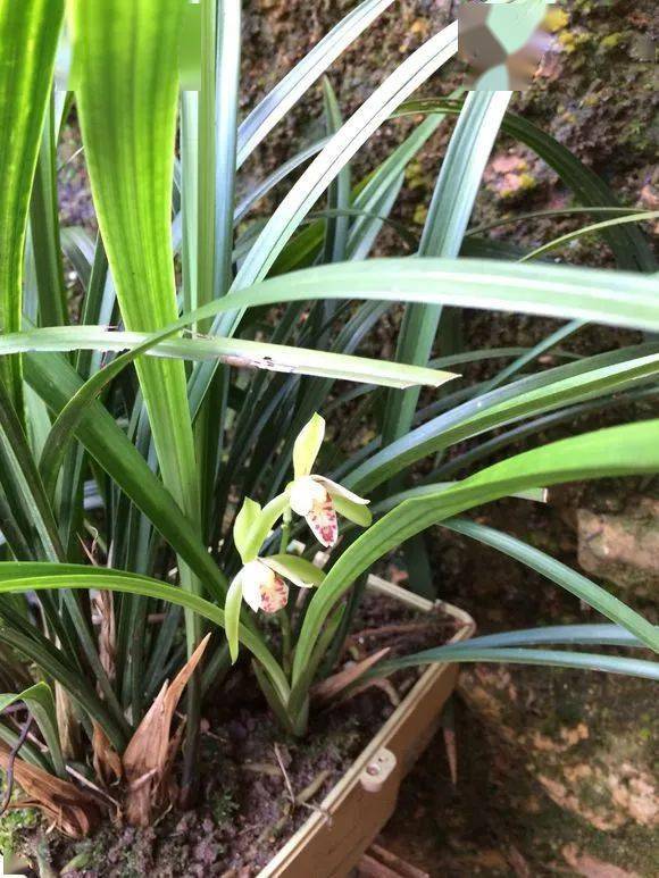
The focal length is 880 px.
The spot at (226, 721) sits 431 millimeters from the camera.
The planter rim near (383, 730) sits 429 millimeters from the camera.
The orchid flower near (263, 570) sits 300 millimeters from the camera.
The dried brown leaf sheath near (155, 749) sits 361 millimeters from the camera.
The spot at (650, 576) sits 466 millimeters from the camera.
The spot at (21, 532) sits 338 millimeters from the camera.
